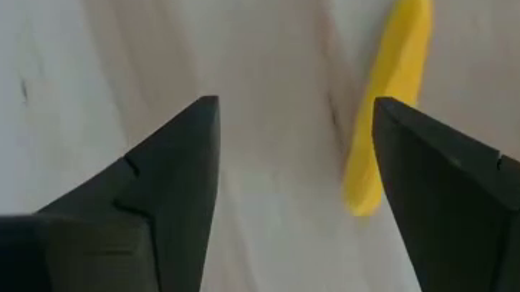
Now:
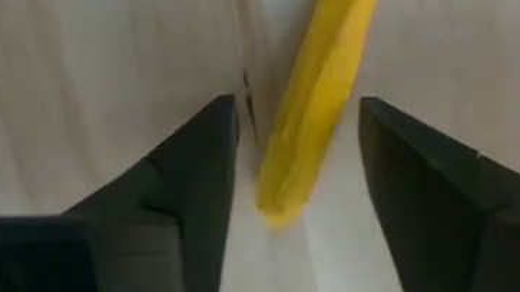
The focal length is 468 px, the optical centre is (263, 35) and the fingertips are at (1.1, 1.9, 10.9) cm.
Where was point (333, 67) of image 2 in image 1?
[396, 84]
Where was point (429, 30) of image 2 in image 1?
[487, 52]
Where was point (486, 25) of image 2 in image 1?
out of view
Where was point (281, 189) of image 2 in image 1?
[360, 183]
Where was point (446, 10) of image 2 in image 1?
[500, 34]
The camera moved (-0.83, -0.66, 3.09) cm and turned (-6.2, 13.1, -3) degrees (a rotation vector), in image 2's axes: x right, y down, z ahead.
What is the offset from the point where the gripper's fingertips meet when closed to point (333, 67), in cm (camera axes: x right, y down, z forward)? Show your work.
Same point in image 1: (396, 84)
Lens distortion: small
Corrected for the turn = (396, 84) rotated by (6.2, -13.1, 3) degrees = (284, 36)
Disparity in x = 284 - 333 = -49 px
Pixels from centre = 284 - 263 = 21 px
Depth = (focal length * move right - pixels from centre * move ahead) / disparity = (468 * (-0.83) - 21 * 3.09) / (-49) = (-388.44 - 64.89) / (-49) = -453.33 / (-49) = 9.3 cm
Right of the camera = (x - centre x) * depth / focal length = (333 - 263) * 9.3 / 468 = 1.4 cm
Down from the camera = (y - centre y) * depth / focal length = (67 - 35) * 9.3 / 468 = 0.6 cm
Offset = (right, down, depth) - fingertips = (1.4, 0.6, 9.3) - (1.1, 1.9, 10.9) = (0.3, -1.3, -1.6) cm
Would the fingertips close on that exact spot? maybe
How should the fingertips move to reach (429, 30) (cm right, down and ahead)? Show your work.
Same point in image 1: (487, 52)
Lens distortion: small
Corrected for the turn = (487, 52) rotated by (6.2, -13.1, 3) degrees = (367, 10)
Disparity in x = 367 - 429 = -62 px
Pixels from centre = 367 - 263 = 104 px
Depth = (focal length * move right - pixels from centre * move ahead) / disparity = (468 * (-0.83) - 104 * 3.09) / (-62) = (-388.44 - 321.36) / (-62) = -709.8 / (-62) = 11.4 cm
Right of the camera = (x - centre x) * depth / focal length = (429 - 263) * 11.4 / 468 = 4.0 cm
Down from the camera = (y - centre y) * depth / focal length = (30 - 35) * 11.4 / 468 = -0.1 cm
Offset = (right, down, depth) - fingertips = (4.0, -0.1, 11.4) - (1.1, 1.9, 10.9) = (2.9, -2.0, 0.5) cm
Would the fingertips close on that exact spot? maybe
